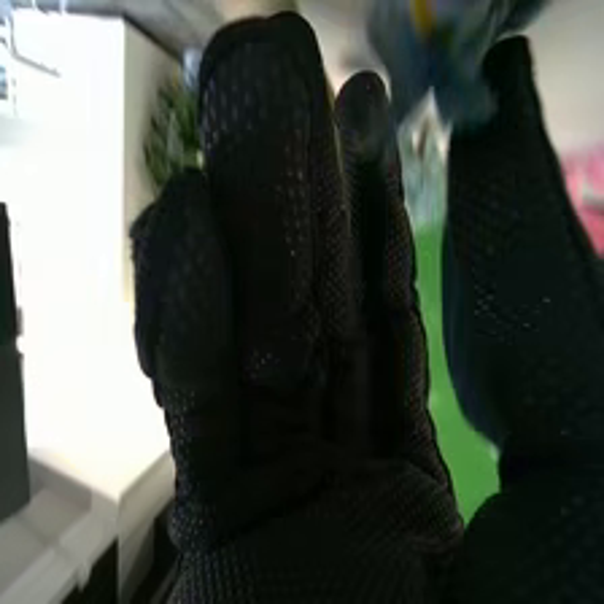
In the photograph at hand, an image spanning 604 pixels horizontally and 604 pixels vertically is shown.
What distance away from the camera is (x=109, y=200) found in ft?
8.085

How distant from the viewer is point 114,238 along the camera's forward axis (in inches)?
98.07

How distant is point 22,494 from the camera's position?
0.630 metres

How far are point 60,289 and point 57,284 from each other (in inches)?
1.35

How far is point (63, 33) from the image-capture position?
93.75 inches

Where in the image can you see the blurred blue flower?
(432, 60)

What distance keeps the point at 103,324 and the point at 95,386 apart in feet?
1.085

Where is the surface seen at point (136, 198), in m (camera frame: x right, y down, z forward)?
(-1.434, -0.488, 2.576)

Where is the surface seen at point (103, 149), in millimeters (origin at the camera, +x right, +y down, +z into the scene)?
(-1614, -681, 2428)

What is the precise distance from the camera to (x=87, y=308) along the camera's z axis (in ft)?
8.435

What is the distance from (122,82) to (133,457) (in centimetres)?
179.8

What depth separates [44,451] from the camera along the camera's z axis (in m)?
2.733

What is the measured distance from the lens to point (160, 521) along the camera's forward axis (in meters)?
3.280

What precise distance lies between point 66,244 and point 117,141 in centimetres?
69.3

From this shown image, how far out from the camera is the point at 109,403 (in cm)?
262.8
